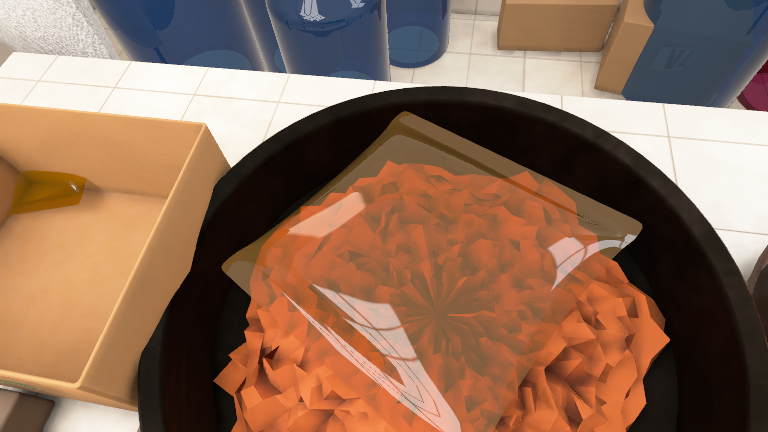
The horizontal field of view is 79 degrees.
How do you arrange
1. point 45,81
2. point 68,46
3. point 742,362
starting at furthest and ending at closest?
point 68,46
point 45,81
point 742,362

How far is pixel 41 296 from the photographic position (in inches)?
47.45

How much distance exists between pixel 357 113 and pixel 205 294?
22.51 inches

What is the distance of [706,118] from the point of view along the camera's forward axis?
54.39 inches

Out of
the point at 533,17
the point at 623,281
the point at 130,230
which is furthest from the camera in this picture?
the point at 533,17

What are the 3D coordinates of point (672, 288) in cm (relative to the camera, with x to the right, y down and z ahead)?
(63.4, 15.9, 102.0)

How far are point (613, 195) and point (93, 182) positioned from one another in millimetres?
1406

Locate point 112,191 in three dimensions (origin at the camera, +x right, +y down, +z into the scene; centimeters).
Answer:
(-79.7, -7.2, 136.1)

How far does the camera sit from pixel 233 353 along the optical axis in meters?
1.04

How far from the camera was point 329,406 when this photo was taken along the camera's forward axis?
909mm

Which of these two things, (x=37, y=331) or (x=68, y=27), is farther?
(x=68, y=27)

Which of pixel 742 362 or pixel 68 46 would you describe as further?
pixel 68 46

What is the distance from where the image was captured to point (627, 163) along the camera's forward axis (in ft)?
3.44

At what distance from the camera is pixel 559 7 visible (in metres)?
2.37

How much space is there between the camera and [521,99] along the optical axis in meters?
1.15

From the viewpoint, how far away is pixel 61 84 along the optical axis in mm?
1638

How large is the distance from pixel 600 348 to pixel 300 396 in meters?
0.61

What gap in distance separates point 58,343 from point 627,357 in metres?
1.31

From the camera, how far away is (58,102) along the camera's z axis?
5.221ft

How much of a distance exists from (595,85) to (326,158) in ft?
5.88

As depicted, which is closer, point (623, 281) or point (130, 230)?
point (623, 281)

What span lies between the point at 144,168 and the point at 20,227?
1.482 ft

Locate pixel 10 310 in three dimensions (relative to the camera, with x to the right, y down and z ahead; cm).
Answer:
(-95.8, 24.2, 119.0)
